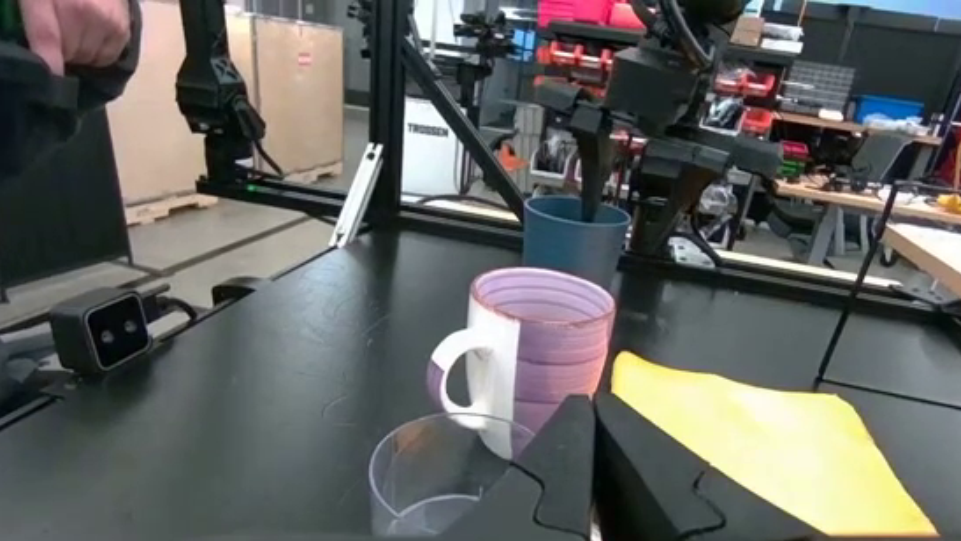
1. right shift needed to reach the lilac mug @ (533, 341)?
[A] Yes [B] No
B
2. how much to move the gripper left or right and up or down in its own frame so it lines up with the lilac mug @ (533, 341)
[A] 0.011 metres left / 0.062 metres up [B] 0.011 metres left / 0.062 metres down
B
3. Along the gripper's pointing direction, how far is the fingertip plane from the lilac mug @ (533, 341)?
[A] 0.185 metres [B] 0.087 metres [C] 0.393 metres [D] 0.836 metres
A
